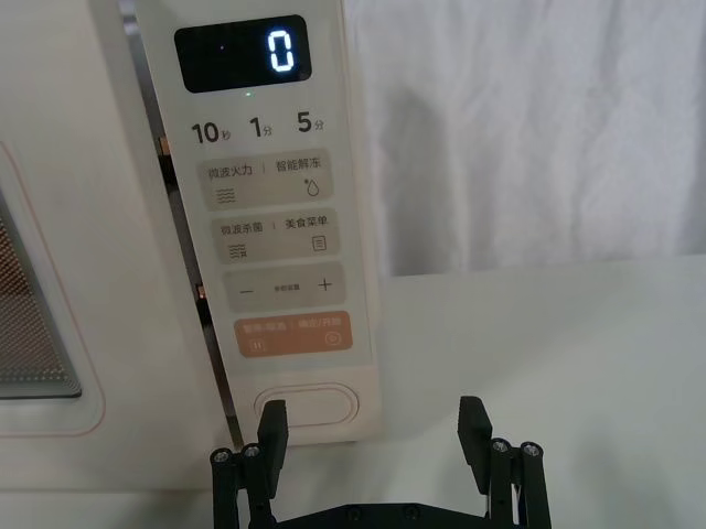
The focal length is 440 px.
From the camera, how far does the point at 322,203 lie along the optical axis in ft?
0.64

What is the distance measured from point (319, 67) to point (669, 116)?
0.48 meters

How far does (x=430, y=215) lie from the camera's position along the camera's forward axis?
53.4 centimetres

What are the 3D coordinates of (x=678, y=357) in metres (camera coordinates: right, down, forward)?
(0.239, 0.066, 0.315)

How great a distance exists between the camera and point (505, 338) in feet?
1.17

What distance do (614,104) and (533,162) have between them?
0.337 ft

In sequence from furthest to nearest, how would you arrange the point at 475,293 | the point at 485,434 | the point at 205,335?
the point at 475,293
the point at 205,335
the point at 485,434

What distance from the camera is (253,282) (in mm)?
210

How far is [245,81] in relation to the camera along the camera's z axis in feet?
0.58

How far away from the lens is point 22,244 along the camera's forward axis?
166 mm

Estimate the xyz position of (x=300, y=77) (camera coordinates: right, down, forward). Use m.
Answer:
(-0.021, -0.077, 0.175)

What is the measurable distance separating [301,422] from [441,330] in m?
0.17

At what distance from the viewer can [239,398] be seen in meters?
0.24

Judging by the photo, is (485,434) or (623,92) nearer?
(485,434)

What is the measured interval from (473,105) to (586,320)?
26.1 cm

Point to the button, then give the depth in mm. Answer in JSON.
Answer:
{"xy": [307, 405], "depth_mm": 238}

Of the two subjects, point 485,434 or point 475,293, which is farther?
point 475,293

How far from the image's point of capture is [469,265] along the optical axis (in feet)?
1.83
